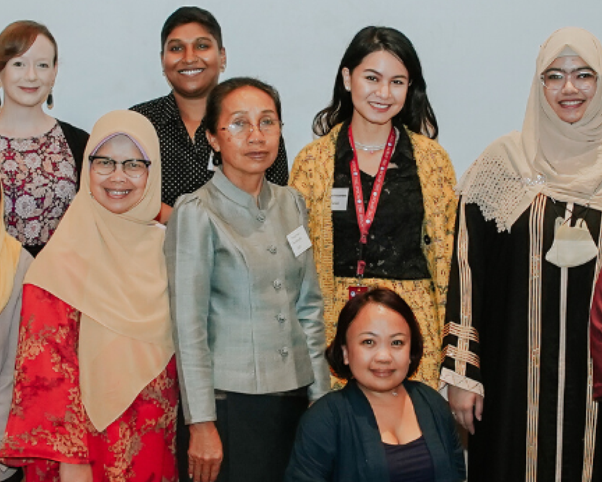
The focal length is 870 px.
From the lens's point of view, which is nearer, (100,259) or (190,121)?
(100,259)

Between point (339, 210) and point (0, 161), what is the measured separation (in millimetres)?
1331

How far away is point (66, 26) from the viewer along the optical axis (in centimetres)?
410

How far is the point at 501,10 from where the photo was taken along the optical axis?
163 inches

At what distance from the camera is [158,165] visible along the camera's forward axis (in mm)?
2864

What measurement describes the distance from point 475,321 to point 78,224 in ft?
4.57

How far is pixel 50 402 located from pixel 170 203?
1.11m

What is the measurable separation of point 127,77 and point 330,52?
0.98 metres

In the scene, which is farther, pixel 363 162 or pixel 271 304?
pixel 363 162

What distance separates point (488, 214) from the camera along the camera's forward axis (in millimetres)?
3048

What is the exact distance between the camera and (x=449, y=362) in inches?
118

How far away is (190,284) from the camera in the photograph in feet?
8.63

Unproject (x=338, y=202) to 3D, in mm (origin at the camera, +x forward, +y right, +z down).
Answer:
(3162, 137, -140)

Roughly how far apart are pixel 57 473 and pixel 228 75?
2169mm

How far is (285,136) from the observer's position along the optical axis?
4.24 meters

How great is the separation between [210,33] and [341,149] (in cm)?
86

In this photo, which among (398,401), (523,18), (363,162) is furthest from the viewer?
(523,18)

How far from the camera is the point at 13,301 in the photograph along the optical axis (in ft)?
9.20

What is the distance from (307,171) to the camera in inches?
127

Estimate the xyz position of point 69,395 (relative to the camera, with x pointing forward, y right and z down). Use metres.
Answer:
(2.60, -0.69, 0.46)

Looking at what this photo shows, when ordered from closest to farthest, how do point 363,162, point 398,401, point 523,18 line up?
point 398,401 → point 363,162 → point 523,18

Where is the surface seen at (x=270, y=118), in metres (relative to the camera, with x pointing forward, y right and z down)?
(2.80, -0.10, -0.39)
